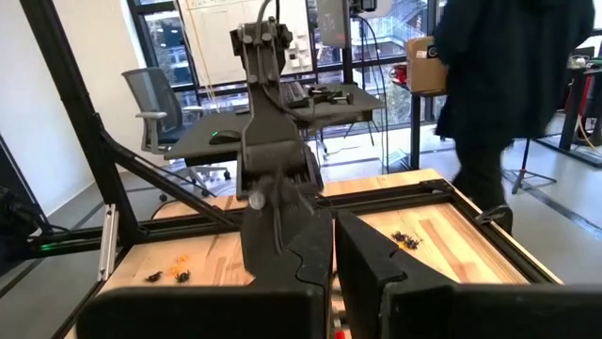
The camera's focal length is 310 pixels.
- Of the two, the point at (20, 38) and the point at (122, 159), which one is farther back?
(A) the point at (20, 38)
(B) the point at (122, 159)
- (A) the point at (20, 38)
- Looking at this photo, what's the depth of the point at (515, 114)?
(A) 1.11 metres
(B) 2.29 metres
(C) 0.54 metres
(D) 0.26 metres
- (A) 1.11 metres
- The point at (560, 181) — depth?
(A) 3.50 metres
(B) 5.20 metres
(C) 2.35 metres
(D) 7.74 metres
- (C) 2.35 metres
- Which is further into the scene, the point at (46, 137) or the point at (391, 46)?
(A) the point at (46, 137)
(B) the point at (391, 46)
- (B) the point at (391, 46)
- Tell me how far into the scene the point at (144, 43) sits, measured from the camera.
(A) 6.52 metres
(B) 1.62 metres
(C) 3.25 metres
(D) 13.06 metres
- (C) 3.25 metres
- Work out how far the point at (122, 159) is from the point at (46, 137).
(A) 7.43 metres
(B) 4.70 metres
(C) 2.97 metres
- (C) 2.97 metres
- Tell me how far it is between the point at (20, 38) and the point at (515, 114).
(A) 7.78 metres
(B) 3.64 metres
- (B) 3.64 metres
